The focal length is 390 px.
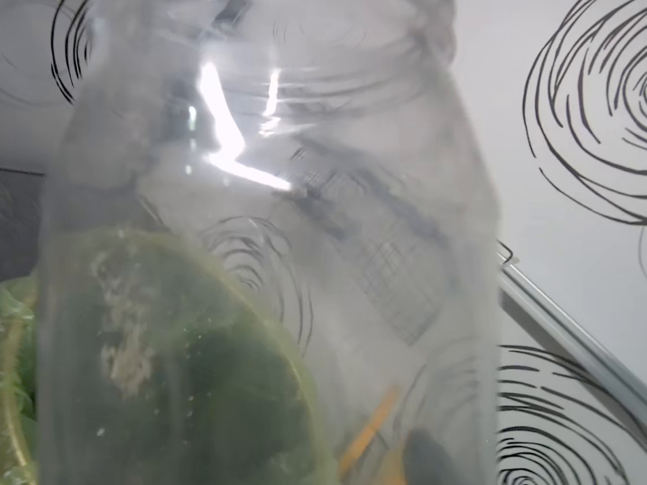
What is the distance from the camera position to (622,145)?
1.707ft

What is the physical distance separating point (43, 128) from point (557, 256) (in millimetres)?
867

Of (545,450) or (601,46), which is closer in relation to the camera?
(601,46)

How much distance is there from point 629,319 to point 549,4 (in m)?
0.375

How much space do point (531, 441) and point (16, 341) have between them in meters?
0.612

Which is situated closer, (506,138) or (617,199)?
(617,199)

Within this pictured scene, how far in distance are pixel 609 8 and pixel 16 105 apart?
88.7 centimetres

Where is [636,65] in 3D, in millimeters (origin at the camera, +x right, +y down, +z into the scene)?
(356, -194, 512)

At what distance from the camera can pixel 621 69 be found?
0.518 meters

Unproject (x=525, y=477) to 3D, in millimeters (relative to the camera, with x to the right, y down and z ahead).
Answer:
(259, 289, 572)

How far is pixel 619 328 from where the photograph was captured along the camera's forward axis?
0.525 metres

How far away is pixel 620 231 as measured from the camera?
1.718 feet

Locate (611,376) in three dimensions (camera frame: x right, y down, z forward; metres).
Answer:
(0.319, 0.142, 0.506)

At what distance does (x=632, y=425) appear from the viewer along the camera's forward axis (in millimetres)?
527

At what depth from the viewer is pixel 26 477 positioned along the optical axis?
0.141 meters

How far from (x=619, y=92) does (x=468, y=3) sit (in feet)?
0.712

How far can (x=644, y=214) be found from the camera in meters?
0.515

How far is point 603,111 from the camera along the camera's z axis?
526 millimetres

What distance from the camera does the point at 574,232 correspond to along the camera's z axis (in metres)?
0.541
